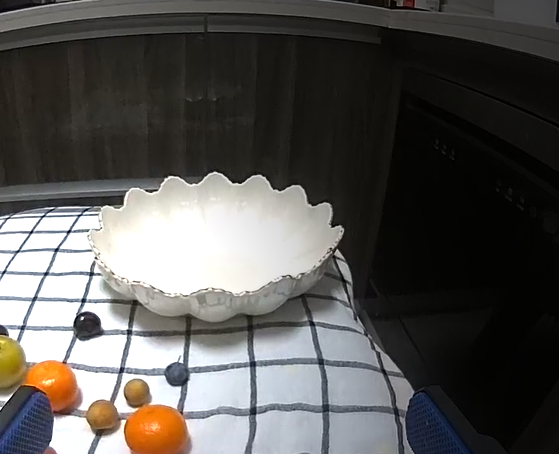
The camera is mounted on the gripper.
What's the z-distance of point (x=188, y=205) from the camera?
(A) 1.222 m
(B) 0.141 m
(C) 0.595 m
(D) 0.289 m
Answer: C
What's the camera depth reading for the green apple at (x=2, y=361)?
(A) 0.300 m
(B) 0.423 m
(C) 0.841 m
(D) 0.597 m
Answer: A
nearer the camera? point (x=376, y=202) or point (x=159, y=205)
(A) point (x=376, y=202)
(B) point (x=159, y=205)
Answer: B
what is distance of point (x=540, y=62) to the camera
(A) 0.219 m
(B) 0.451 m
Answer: B
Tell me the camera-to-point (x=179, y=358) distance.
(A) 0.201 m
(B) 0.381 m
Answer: B
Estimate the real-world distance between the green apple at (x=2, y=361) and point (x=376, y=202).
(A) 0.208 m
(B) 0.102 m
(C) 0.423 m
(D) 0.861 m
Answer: D
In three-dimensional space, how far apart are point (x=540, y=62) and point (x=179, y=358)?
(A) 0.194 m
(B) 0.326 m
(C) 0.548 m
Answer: C
